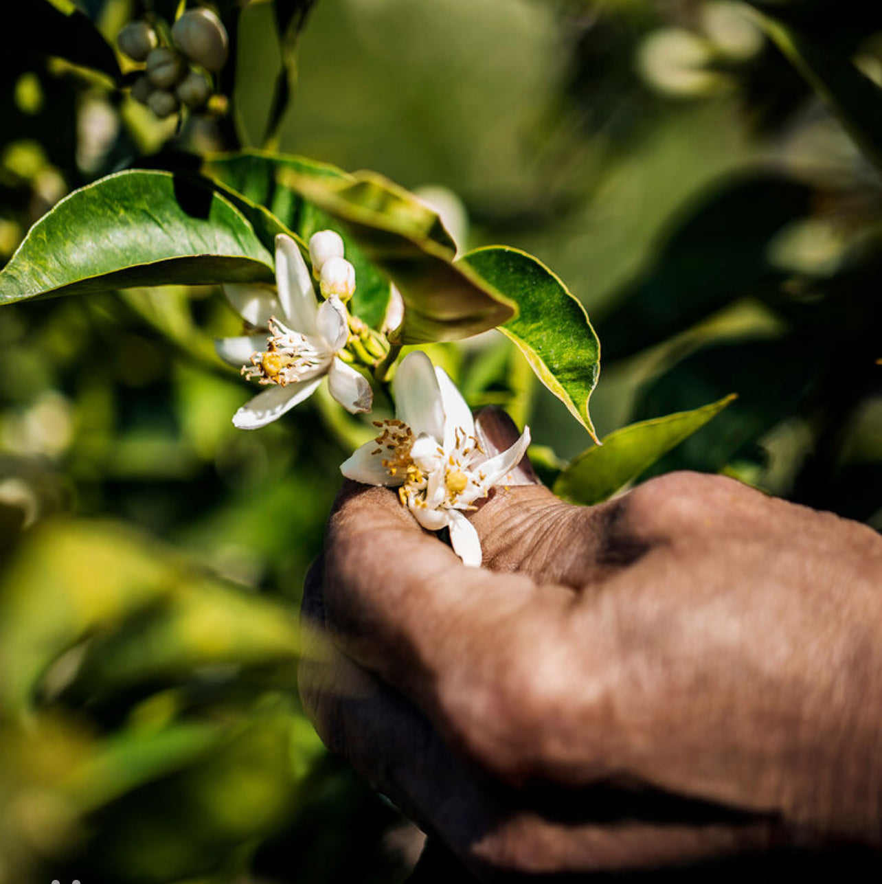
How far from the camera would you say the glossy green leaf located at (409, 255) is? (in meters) roughly 0.197 meters
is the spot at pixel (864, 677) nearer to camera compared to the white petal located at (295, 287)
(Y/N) Y
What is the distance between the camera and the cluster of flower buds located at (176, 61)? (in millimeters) roughly 270 millimeters
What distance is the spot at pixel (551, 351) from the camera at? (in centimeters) roughly 23.8 centimeters
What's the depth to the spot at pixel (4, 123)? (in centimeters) roughly 30.2 centimeters
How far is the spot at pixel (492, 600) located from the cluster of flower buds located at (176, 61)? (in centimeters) roughly 14.4 centimeters
